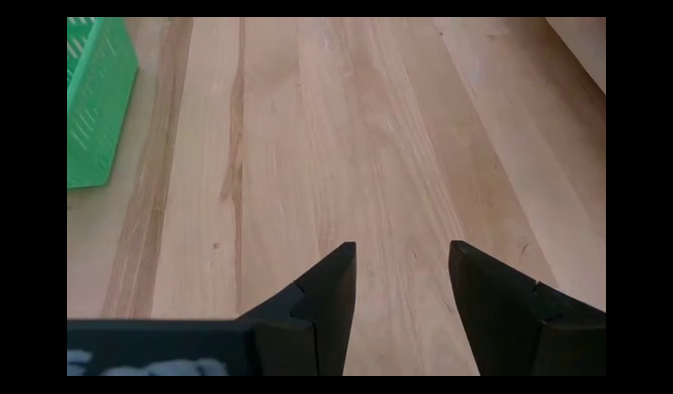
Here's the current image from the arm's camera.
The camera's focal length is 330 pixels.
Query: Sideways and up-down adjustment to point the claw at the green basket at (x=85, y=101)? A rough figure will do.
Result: 7 inches to the left, then 2 inches up
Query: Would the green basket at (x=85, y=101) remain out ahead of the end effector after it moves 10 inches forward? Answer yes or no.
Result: no
